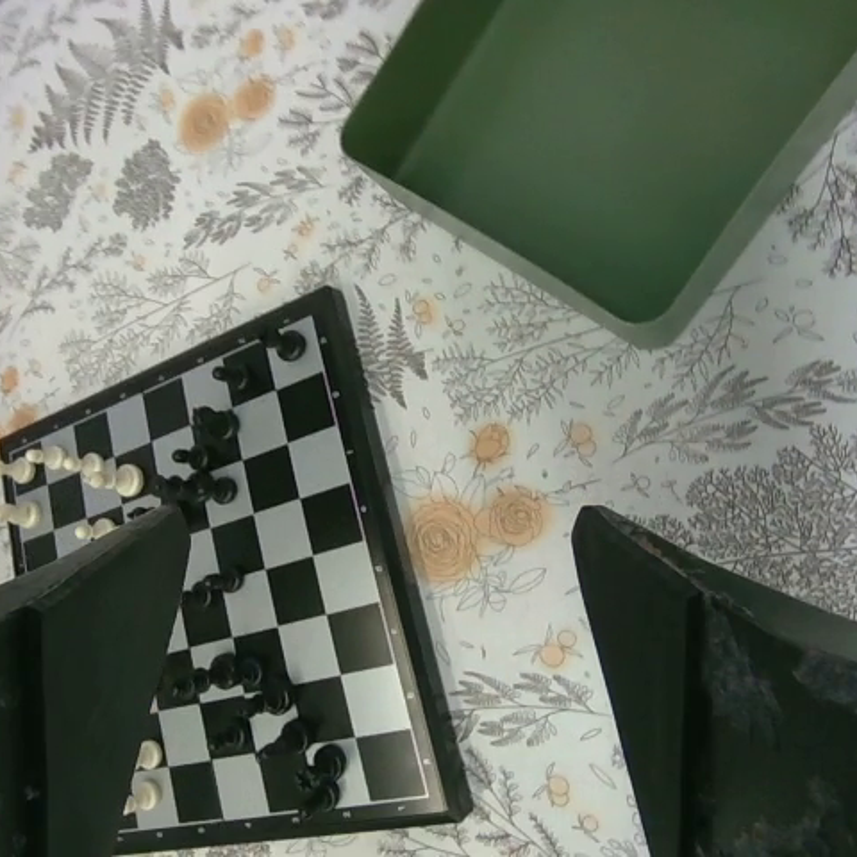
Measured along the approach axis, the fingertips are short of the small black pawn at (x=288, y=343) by 20.1 cm.
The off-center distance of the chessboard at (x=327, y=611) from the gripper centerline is 2.7 cm left.
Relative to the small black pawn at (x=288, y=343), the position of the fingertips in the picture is lower.
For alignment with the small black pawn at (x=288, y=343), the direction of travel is left.
